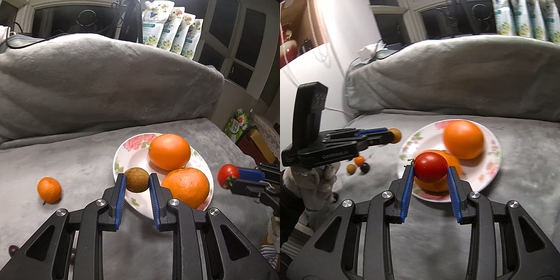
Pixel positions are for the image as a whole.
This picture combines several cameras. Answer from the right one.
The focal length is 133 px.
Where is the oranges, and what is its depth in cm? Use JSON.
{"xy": [463, 138], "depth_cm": 19.7}
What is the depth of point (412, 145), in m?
0.266
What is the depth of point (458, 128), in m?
0.209
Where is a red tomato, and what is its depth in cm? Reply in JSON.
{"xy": [431, 167], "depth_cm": 11.2}
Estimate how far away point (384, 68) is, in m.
0.327
